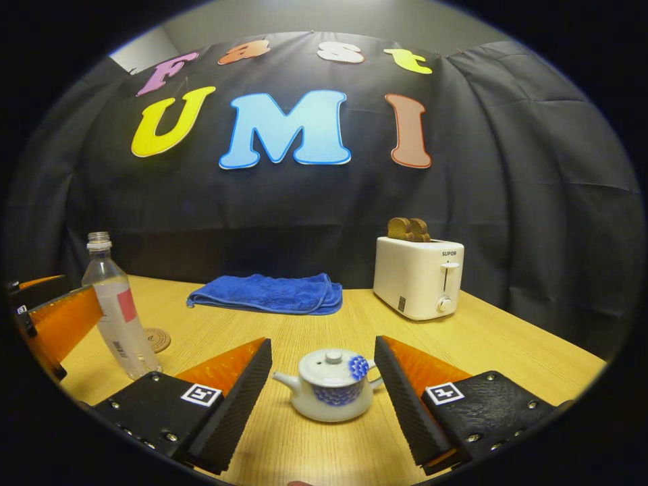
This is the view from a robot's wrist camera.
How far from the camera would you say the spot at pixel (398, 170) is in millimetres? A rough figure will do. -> 552
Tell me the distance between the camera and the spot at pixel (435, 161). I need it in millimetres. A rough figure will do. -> 565
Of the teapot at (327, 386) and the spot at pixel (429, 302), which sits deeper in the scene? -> spot at pixel (429, 302)
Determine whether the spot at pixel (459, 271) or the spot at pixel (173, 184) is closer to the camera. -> spot at pixel (459, 271)
